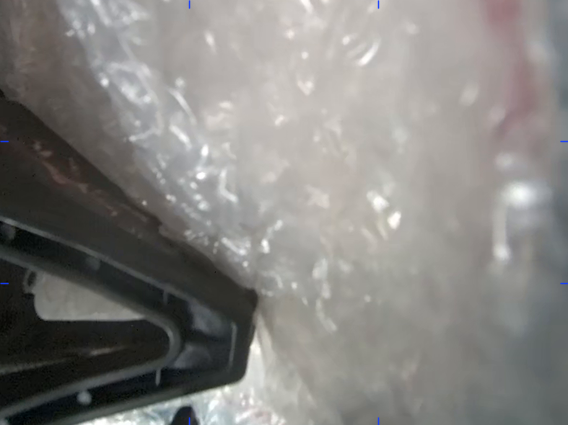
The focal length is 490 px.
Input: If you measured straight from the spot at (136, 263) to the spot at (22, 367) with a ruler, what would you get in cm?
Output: 3.8cm
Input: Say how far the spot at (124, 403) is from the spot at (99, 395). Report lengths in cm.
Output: 0.5cm
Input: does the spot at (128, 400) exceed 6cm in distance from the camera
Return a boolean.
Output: true
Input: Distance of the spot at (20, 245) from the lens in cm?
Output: 8.5cm
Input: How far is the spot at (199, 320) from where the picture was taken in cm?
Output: 9.4cm
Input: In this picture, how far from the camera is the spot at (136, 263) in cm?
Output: 8.8cm
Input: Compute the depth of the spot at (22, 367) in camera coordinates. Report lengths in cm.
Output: 10.3cm
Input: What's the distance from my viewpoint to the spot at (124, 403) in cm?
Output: 9.6cm
